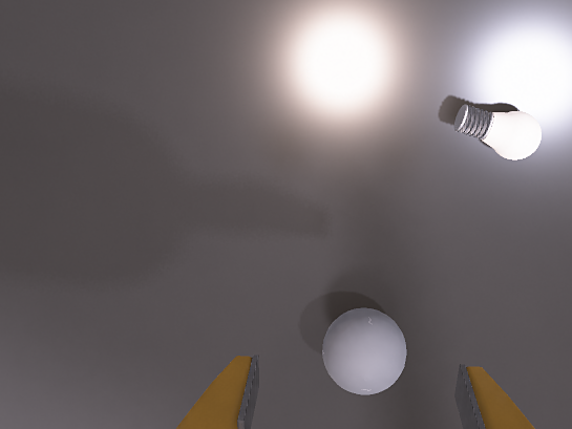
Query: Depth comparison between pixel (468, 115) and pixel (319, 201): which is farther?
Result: pixel (319, 201)
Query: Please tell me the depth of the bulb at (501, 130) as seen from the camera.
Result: 0.209 m
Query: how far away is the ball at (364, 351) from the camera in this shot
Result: 0.235 m
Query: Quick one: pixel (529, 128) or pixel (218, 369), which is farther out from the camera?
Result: pixel (218, 369)
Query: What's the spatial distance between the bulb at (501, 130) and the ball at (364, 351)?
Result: 0.110 m
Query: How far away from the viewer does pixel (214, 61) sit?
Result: 0.225 m
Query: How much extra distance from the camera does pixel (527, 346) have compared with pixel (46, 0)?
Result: 0.048 m
